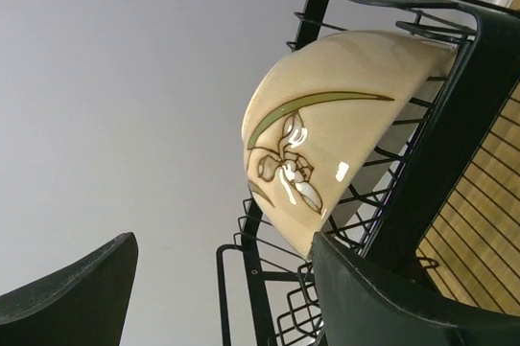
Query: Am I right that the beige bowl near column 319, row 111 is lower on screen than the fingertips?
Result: No.
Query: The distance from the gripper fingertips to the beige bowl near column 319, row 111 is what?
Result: I estimate 6.2 centimeters.
